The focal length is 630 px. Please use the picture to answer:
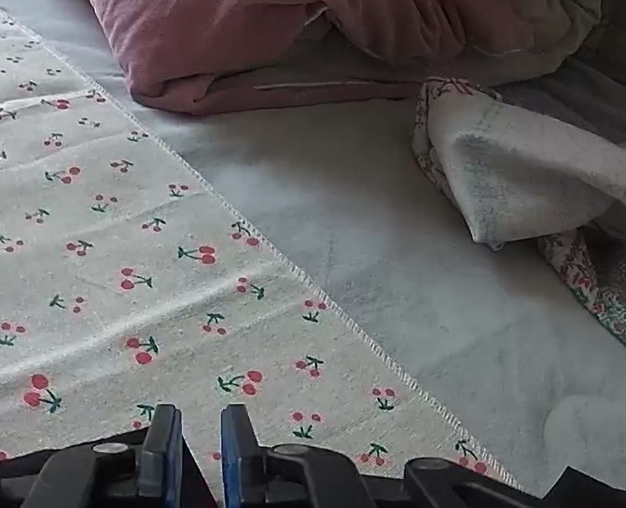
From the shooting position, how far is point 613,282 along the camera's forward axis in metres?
0.367

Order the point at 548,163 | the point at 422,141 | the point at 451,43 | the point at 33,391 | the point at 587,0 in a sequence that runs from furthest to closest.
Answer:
the point at 587,0 > the point at 451,43 > the point at 422,141 > the point at 548,163 > the point at 33,391

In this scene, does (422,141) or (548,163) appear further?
(422,141)

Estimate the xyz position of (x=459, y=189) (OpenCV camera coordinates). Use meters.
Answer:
(0.084, -0.037, 0.357)

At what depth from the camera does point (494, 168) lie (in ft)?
1.182

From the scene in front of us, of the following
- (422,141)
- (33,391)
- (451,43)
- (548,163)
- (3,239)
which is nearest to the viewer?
(33,391)

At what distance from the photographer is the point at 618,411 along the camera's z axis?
0.292m

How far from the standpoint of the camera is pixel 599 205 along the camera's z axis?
355 mm

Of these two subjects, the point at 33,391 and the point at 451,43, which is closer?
the point at 33,391

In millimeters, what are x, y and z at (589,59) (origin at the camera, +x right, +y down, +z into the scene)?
(327, -221, 663)

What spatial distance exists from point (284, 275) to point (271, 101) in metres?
0.174

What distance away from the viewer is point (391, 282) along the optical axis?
314mm

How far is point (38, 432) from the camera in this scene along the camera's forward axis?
0.627ft

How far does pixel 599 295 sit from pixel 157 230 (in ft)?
0.841

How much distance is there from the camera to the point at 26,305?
234 millimetres

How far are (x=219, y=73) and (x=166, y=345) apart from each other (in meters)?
0.219

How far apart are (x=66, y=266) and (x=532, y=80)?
0.542m

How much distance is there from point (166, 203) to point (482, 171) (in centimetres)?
18.0

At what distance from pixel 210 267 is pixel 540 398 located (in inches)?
6.57

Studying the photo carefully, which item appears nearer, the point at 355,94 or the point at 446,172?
the point at 446,172

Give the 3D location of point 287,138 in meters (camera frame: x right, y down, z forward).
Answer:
(-0.015, -0.073, 0.400)

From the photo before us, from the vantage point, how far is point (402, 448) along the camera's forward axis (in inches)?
9.25

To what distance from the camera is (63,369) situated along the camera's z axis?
0.708ft
